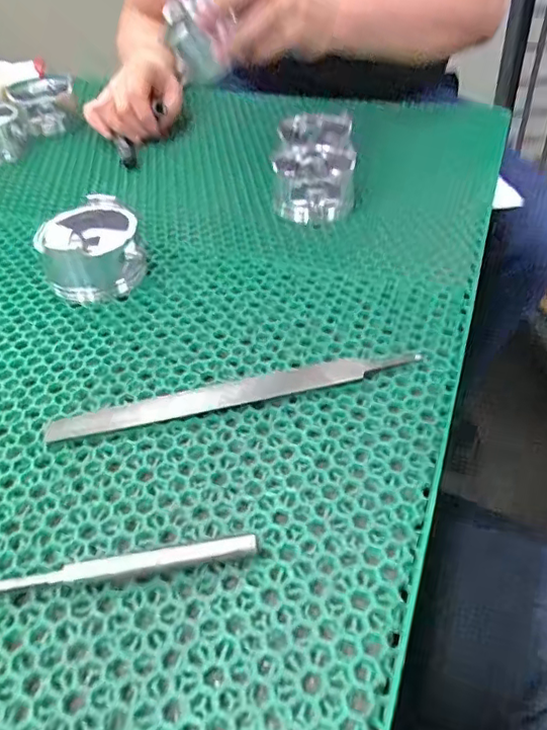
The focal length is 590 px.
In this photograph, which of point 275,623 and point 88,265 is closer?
point 275,623

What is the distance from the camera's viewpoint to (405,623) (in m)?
0.281

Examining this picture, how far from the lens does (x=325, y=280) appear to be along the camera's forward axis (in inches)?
18.61

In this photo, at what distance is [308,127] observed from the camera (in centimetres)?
61.4

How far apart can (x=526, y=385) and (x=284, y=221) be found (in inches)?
27.85

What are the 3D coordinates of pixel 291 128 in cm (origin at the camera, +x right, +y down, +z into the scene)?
(1.9, -24.8, 60.9)

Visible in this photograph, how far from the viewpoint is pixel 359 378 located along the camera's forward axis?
1.269ft

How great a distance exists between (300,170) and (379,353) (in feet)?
0.803

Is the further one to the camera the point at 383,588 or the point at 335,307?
the point at 335,307

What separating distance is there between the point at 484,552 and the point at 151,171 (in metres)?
0.499

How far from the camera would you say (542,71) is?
1174 mm

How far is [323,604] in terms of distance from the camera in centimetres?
28.7

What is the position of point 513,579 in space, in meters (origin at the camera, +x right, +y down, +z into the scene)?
(0.194, 0.174, 0.481)

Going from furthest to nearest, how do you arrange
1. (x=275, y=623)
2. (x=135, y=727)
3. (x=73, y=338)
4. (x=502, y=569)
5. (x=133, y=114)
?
(x=133, y=114), (x=502, y=569), (x=73, y=338), (x=275, y=623), (x=135, y=727)

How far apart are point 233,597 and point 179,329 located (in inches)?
8.08

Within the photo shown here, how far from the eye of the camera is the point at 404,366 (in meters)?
0.395

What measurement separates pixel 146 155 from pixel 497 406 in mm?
781

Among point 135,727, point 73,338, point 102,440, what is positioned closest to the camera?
point 135,727

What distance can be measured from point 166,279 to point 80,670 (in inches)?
11.60

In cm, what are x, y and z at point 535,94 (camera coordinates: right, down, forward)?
(54.3, -56.0, 118.7)

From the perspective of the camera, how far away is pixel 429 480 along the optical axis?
0.333 m

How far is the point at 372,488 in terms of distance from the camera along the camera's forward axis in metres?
0.332

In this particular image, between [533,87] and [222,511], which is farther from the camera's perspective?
[533,87]
